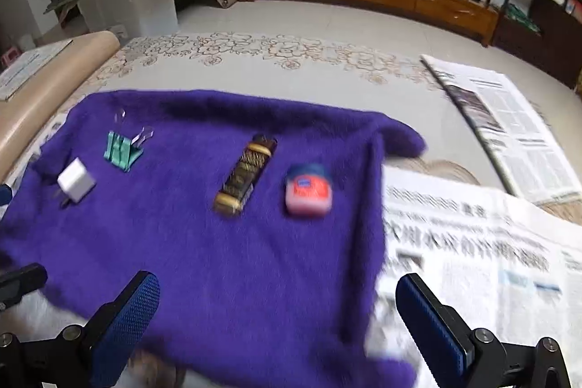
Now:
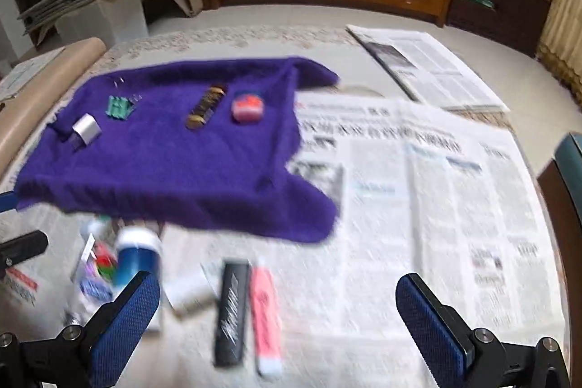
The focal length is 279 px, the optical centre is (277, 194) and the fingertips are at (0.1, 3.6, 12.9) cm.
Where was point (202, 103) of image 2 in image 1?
[238, 171]
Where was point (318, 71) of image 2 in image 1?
[407, 139]
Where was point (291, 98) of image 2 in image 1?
[378, 194]
